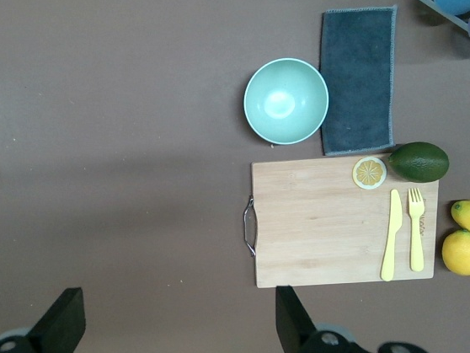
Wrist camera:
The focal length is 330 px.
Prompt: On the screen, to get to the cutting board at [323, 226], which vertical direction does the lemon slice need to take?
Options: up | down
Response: down

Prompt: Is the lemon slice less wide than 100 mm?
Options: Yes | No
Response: Yes

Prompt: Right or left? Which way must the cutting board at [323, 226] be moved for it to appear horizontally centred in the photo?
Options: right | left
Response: left

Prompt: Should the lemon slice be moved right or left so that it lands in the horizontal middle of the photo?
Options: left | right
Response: left

